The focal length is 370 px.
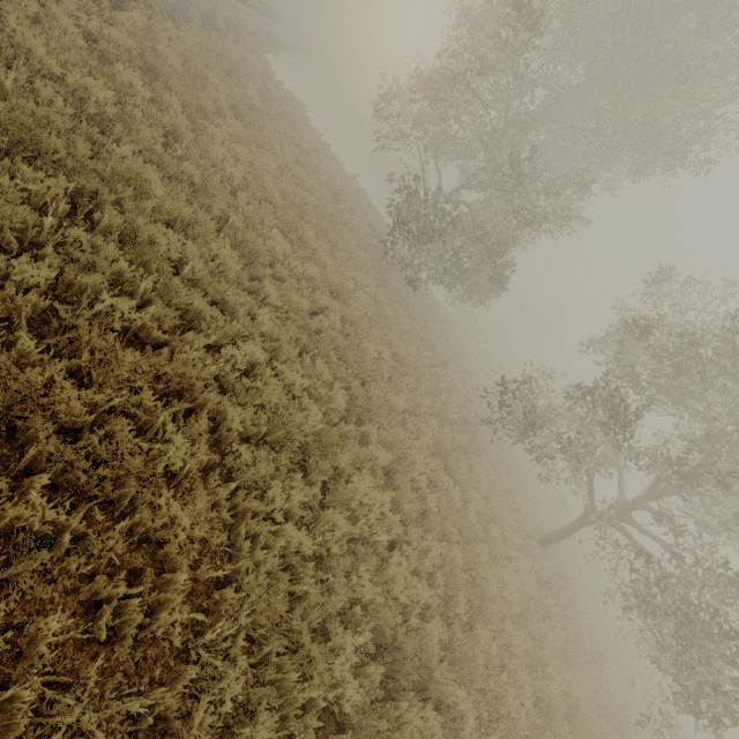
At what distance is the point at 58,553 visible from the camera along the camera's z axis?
9.39 feet

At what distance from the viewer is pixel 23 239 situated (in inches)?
159

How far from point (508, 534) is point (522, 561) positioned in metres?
0.93

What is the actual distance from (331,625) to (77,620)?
2587mm

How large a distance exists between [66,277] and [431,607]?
727 centimetres

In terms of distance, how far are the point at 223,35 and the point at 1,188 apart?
14.8 metres

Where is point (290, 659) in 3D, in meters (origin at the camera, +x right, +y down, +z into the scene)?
(-0.83, 3.07, 3.90)

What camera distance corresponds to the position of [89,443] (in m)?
3.50

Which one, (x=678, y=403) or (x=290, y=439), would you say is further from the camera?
(x=678, y=403)

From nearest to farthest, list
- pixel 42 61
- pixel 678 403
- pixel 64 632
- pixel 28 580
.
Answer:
pixel 28 580, pixel 64 632, pixel 42 61, pixel 678 403

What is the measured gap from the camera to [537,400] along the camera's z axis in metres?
12.6

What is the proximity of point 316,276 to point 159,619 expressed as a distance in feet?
25.9

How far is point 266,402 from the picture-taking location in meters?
5.24

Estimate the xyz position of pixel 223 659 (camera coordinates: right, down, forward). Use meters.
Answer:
(-1.35, 2.68, 3.41)

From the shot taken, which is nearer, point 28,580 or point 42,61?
point 28,580

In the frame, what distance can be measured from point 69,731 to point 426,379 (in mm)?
12144

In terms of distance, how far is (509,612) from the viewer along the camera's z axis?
28.4 ft

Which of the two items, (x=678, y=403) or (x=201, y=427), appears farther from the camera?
(x=678, y=403)

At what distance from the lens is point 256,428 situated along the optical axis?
4.93 meters

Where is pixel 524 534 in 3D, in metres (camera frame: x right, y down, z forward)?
(5.61, 5.94, 13.34)

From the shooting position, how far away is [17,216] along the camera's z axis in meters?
3.82

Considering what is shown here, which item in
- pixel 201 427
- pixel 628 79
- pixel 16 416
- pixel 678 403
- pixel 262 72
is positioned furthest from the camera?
pixel 262 72
